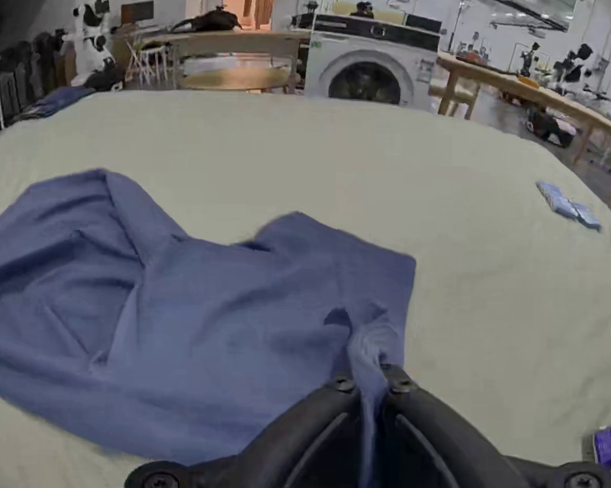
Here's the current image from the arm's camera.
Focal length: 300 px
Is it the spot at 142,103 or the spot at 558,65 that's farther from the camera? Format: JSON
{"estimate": "spot at 558,65"}

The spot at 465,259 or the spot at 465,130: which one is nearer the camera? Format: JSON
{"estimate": "spot at 465,259"}

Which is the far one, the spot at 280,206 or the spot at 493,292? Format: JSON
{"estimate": "spot at 280,206"}

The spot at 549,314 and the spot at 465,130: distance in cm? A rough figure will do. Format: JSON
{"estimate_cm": 68}

